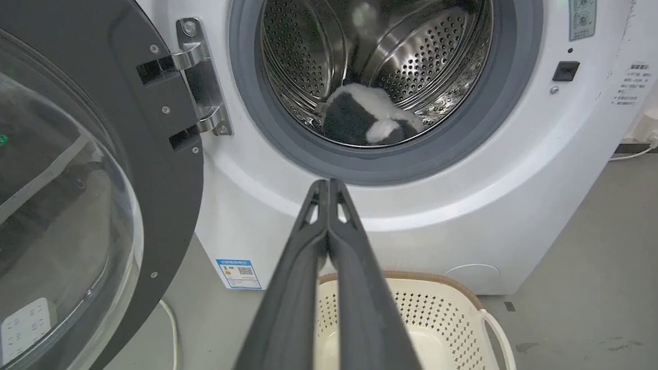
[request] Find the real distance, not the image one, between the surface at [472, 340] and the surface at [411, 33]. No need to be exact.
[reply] approx 24 inches
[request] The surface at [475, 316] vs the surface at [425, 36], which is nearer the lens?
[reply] The surface at [475, 316] is nearer the lens.
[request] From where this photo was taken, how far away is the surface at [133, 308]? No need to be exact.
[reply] Depth: 12 inches.
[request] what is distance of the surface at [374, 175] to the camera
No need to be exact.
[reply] I'd estimate 16 inches.
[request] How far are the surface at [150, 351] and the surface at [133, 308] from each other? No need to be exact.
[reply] I'd say 13 inches.
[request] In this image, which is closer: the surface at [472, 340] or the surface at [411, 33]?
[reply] The surface at [472, 340] is closest.
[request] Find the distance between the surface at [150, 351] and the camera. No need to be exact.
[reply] I'd estimate 22 inches.
